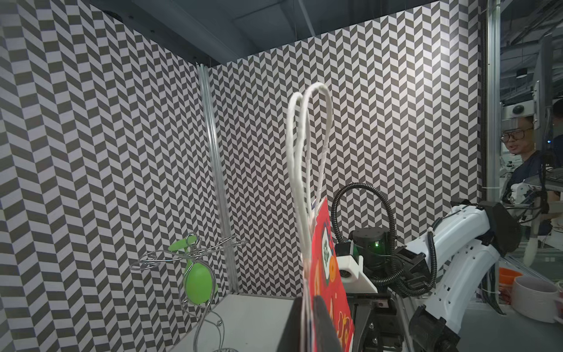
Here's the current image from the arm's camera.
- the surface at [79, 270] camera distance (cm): 45
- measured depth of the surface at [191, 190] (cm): 77
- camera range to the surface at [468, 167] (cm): 64
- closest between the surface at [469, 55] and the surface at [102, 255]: surface at [102, 255]
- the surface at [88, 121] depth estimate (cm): 49
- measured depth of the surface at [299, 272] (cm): 86
